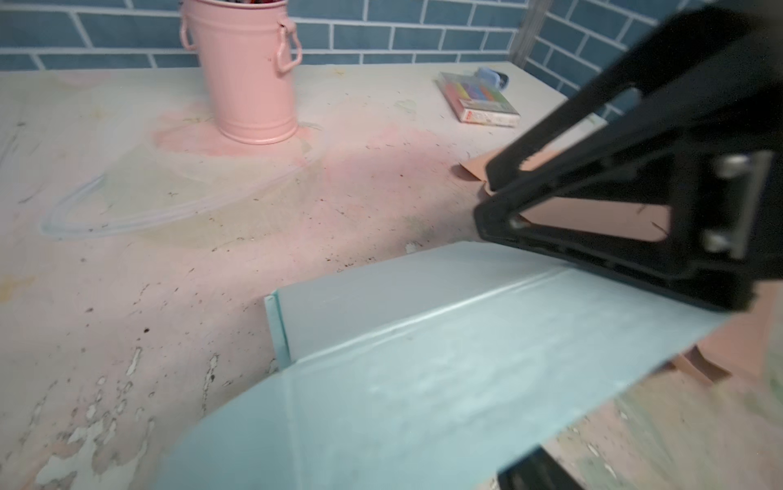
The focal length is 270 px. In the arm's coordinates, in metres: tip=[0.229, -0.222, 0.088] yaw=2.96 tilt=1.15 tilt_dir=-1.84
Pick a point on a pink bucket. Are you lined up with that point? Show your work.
Pink bucket: pixel (240, 34)
Where the gripper would land if lowered straight down: (351, 460)
Offset right in the picture ~ -0.125 m
Offset up in the picture ~ 0.287 m
Picture right, in the arm's axes = (cos(yaw), sin(yaw)) = (cos(2.96), sin(2.96)) = (-0.984, 0.181)
Picture up, in the arm's axes = (-sin(yaw), cos(yaw)) = (-0.181, -0.984)
Move = offset right * picture right + offset up * picture up = -0.125 * (-0.984, 0.181) + 0.287 * (-0.181, -0.984) = (0.071, -0.305) m
New position = tip + move = (0.229, -0.222) + (0.071, -0.305) = (0.300, -0.527) m
Length of the move = sqrt(0.071**2 + (-0.305)**2) = 0.313 m
Lined up (within 0.02 m)? 0.313 >= 0.02, so no
